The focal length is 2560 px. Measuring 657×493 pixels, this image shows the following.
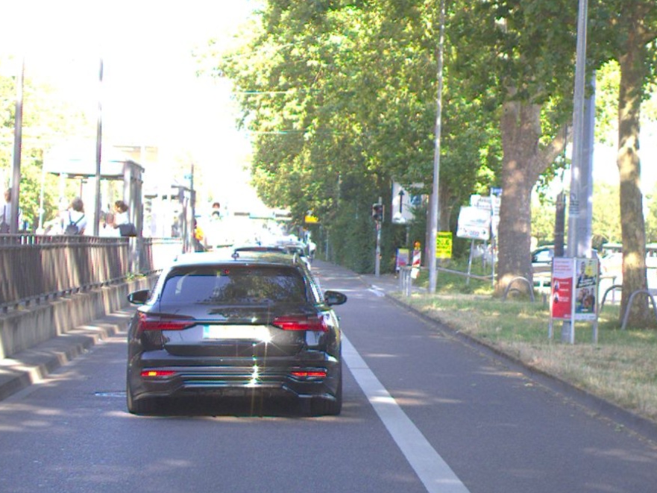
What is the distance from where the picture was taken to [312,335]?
2091 centimetres

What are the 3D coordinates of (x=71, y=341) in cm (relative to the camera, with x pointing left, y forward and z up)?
(333, 3299, -121)

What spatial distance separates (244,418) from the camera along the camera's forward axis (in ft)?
69.0

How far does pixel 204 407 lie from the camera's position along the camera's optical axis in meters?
22.7

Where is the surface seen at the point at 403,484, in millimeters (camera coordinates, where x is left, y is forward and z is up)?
(-458, 15680, -1450)

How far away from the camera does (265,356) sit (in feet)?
68.8

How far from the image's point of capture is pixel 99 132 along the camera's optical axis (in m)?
54.8

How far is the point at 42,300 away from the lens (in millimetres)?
32323

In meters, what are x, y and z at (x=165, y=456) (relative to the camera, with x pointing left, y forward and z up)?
(1.11, 17.49, -1.43)

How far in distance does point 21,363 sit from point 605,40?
75.9 ft

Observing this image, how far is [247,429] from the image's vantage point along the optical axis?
20.2 meters

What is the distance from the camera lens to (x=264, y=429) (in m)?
20.2

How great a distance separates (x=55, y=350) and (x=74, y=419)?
32.3 feet

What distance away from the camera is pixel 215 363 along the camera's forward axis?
2087cm

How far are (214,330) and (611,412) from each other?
4202mm
